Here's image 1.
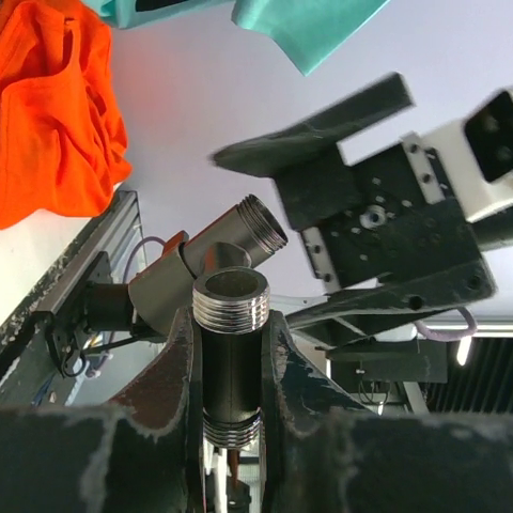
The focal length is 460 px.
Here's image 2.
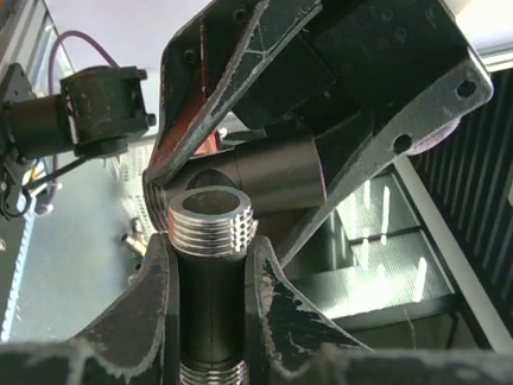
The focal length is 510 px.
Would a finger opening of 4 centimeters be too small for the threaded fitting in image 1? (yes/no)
No.

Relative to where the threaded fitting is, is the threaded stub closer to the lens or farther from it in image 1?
Farther.

